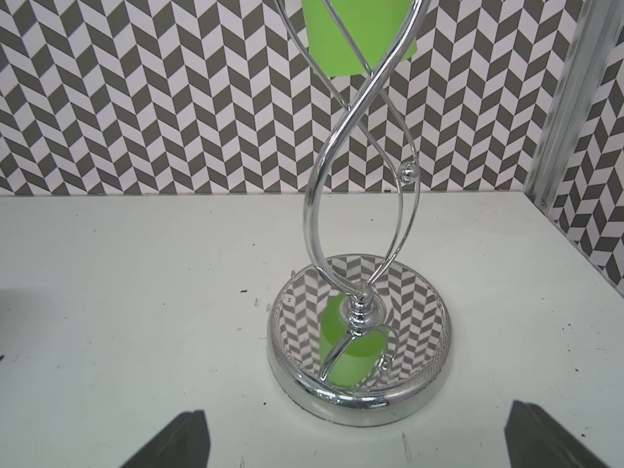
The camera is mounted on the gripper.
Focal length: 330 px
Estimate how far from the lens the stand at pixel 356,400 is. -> 20.4 cm.
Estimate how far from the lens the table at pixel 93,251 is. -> 36.5 cm.
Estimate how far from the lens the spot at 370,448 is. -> 20.2 cm.
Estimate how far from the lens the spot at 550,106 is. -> 40.6 cm.
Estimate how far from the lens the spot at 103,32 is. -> 39.5 cm.
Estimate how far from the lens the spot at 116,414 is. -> 22.6 cm.
